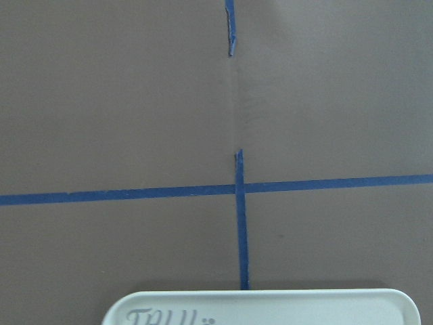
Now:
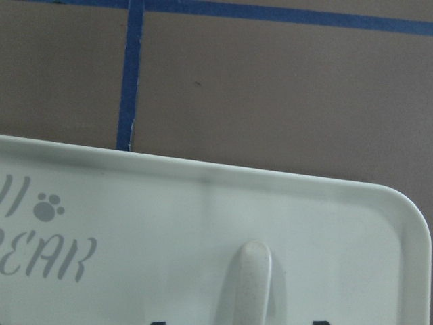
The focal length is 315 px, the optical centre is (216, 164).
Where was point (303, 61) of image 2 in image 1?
[340, 212]
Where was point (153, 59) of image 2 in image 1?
[254, 224]
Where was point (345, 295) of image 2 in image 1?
out of view
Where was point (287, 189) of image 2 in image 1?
[341, 295]
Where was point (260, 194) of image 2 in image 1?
[326, 300]
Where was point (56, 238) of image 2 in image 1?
out of view
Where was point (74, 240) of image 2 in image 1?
out of view
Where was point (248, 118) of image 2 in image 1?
[313, 253]
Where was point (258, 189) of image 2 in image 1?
[325, 297]
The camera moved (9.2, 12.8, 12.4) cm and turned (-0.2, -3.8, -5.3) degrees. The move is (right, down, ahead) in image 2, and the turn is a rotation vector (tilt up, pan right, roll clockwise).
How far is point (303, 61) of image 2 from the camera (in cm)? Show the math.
Match in image 1: (340, 212)
Lens distortion: small
Without the rotation = (340, 212) rotated by (0.2, 3.8, 5.3) degrees = (360, 225)
Parallax in y = 225 − 61 = 164 px
Pixels from centre = 225 − 164 = 61 px
Depth = (focal length × move down − pixels from centre × move ahead) ÷ parallax = (315 × 12.8 − 61 × 12.4) ÷ 164 = (4032 − 756.4) ÷ 164 = 3275.6 ÷ 164 = 20.0 cm
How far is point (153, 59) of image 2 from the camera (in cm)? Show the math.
Match in image 1: (254, 224)
Lens distortion: small
Without the rotation = (254, 224) rotated by (0.2, 3.8, 5.3) degrees = (270, 228)
Parallax in y = 228 − 59 = 169 px
Pixels from centre = 228 − 164 = 64 px
Depth = (focal length × move down − pixels from centre × move ahead) ÷ parallax = (315 × 12.8 − 64 × 12.4) ÷ 169 = (4032 − 793.6) ÷ 169 = 3238.4 ÷ 169 = 19.2 cm
